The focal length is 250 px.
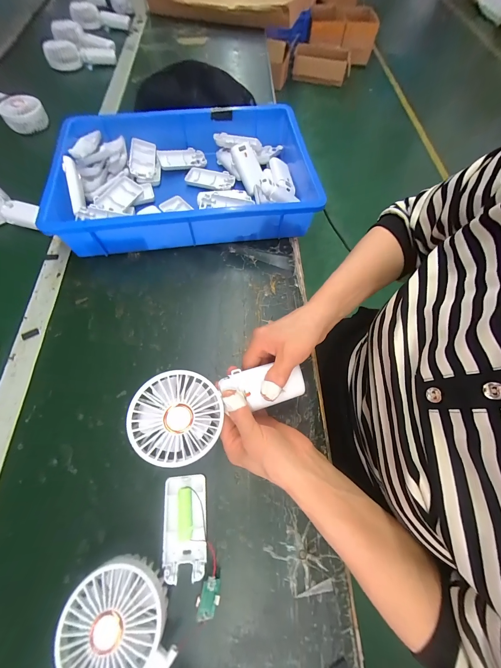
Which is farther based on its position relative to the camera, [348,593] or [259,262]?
[259,262]

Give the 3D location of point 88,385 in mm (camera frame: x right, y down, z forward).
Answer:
(-221, 70, 344)

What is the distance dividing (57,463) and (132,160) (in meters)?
0.55

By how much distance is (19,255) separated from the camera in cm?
52.6

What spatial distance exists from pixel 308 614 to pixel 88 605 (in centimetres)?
20.9

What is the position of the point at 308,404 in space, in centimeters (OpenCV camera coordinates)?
(7.8, 9.5, 33.9)

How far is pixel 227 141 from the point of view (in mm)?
518

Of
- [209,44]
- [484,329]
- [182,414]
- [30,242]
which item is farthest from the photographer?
[209,44]

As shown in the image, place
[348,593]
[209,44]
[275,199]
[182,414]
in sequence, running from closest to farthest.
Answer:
[182,414] → [348,593] → [275,199] → [209,44]

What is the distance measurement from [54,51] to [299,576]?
132.8 centimetres

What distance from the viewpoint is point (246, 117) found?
1.665 ft

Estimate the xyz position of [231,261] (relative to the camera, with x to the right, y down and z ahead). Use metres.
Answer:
(-0.032, -0.127, 0.439)

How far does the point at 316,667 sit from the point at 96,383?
0.39m

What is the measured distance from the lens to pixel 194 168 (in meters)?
0.51

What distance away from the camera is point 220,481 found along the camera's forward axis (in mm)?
294

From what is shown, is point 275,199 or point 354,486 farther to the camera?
point 275,199

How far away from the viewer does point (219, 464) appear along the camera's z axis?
0.30m

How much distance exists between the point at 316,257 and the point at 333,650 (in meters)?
1.24

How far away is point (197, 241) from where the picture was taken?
0.43 m

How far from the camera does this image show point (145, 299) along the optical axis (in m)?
0.40

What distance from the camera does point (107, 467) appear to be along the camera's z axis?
303mm

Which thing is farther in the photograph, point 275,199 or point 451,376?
point 275,199

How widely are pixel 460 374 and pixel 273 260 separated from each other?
317 mm
